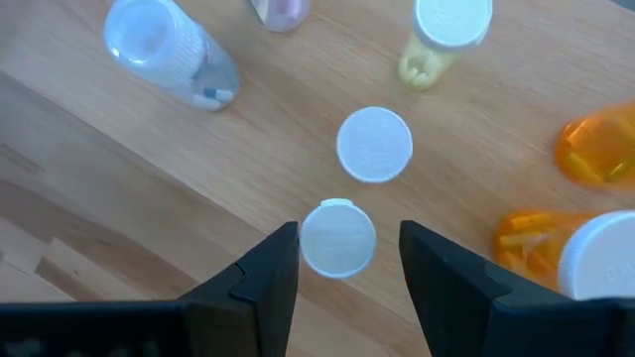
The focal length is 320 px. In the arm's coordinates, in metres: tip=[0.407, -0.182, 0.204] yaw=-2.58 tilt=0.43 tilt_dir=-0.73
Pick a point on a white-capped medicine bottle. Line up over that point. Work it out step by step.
White-capped medicine bottle: pixel (337, 238)
Going straight down, the gripper lands at: (355, 234)
Error right in the picture ≈ -0.003 m
Error up in the picture ≈ 0.002 m
Picture right, in the arm's axes = (cos(yaw), sin(yaw)) = (cos(-2.58), sin(-2.58)) = (-0.846, -0.533)
Picture up, in the arm's axes = (-sin(yaw), cos(yaw)) = (0.533, -0.846)
Move = error right × picture right + error up × picture up = -0.003 × (-0.846, -0.533) + 0.002 × (0.533, -0.846) = (0.004, 0.000) m
New position = tip + move = (0.407, -0.182) + (0.004, 0.000) = (0.411, -0.182) m
Length of the move = √(0.004² + 0.000²) = 0.004 m
Lined up before moving (within 0.02 m)? 0.004 < 0.02, so yes
